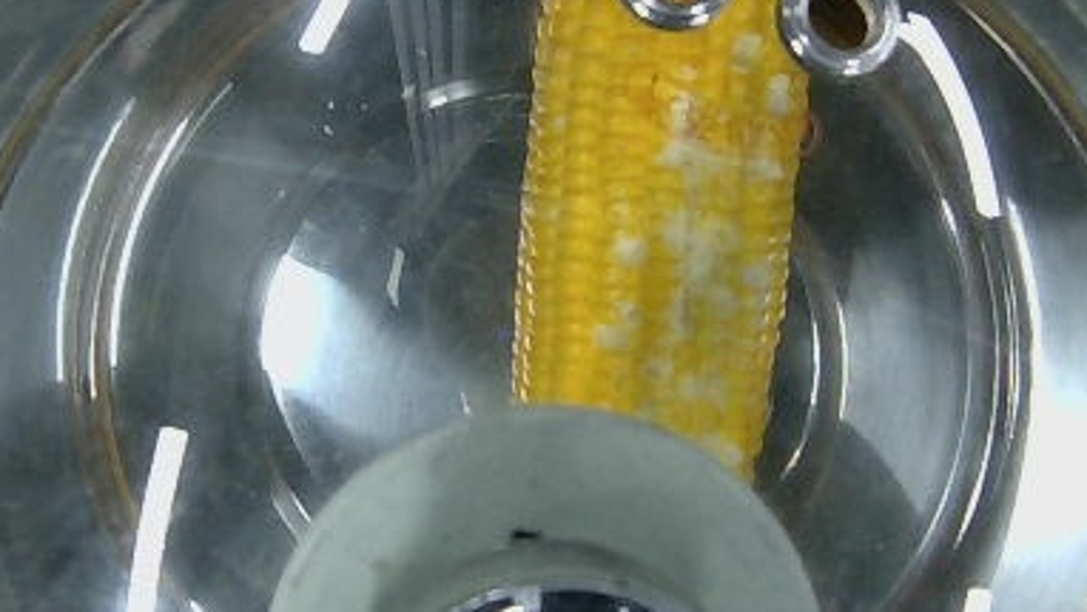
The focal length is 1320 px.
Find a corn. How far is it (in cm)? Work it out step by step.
Position in the image: (661, 229)
Edge pixels: (523, 168), (794, 205)
Span in pixels = sqrt((794 - 523)^2 + (205 - 168)^2) = 274 px
Actual span ≈ 5.0 cm
Depth = focal length * actual span / span in pixels = 1320 * 5.0 / 274 = 24.1 cm
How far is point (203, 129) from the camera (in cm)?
26.1
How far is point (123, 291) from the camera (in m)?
0.267
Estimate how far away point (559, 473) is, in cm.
16.3
